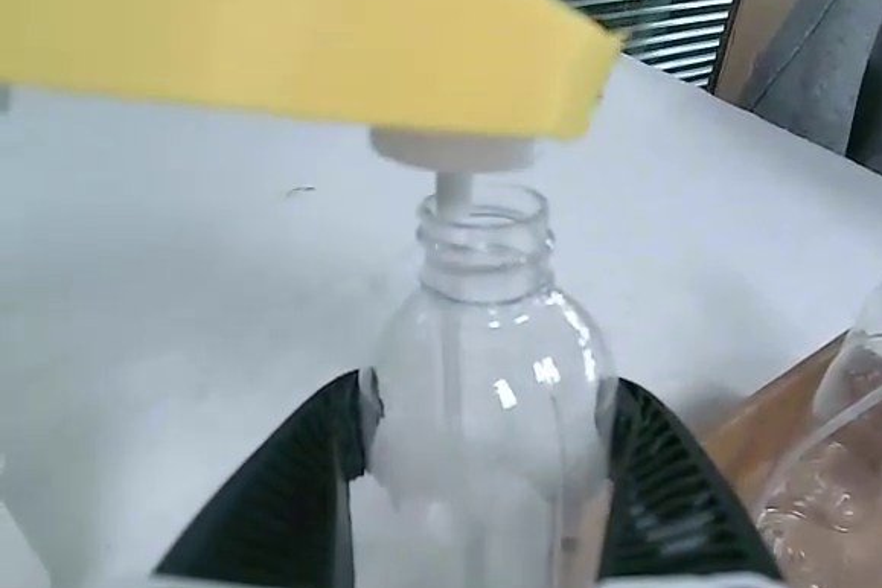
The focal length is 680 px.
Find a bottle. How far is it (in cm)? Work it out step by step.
Position in the image: (489, 384)
Endpoints: (364, 420), (610, 420)
Apparent size = 610 - 364 = 246 px
Physical size ≈ 4.3 cm
Depth = focal length · physical size / apparent size = 680 · 4.3 / 246 = 11.9 cm
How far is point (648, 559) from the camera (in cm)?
8.7
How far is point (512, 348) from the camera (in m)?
0.11
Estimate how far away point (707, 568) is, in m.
0.08
